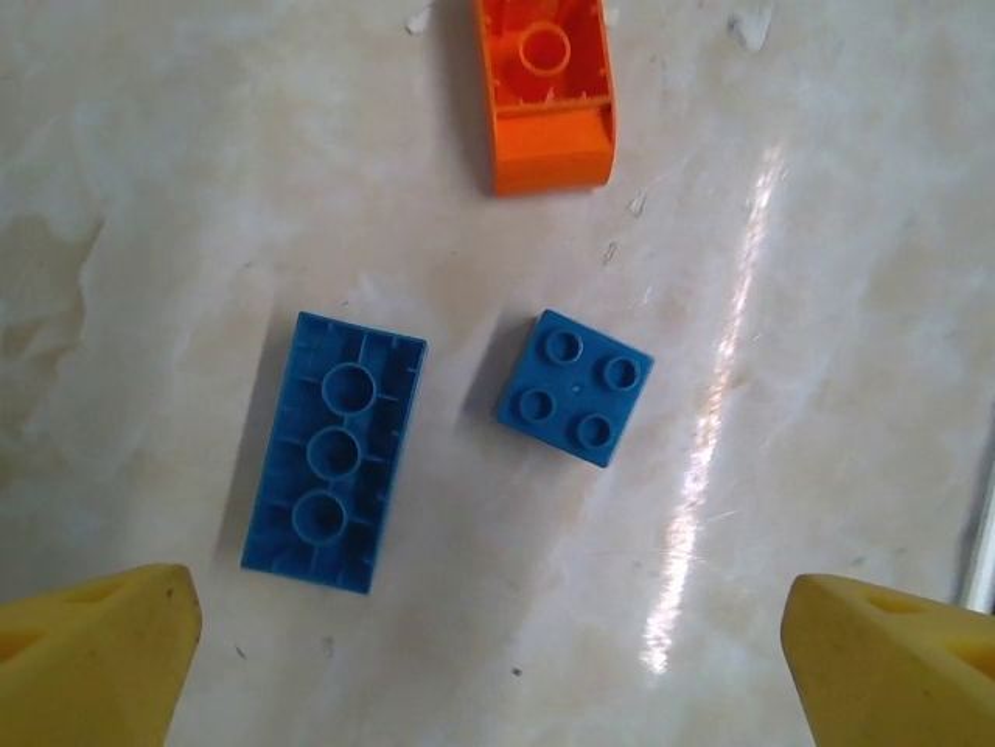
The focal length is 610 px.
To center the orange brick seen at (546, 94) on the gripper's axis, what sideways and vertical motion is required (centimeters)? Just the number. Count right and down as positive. 1.4, -6.9
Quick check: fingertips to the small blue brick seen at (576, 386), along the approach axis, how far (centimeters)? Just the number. 7.1
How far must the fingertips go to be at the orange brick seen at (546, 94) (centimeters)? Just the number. 12.6
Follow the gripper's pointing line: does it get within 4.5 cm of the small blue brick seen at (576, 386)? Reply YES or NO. YES
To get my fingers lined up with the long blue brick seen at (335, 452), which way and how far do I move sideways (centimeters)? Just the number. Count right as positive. -3.9
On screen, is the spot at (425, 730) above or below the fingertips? below
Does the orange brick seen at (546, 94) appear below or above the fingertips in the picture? above
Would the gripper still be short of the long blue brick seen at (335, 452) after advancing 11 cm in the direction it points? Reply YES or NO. NO
